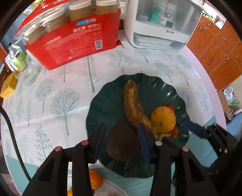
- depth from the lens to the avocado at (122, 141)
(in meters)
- 0.140 meters
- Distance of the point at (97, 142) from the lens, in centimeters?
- 8.0 centimeters
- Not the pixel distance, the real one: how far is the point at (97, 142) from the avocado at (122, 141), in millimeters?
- 69 millimeters
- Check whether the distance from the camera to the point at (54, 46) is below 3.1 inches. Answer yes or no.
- no
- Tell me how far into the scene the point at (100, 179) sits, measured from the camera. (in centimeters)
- 13.8 centimeters
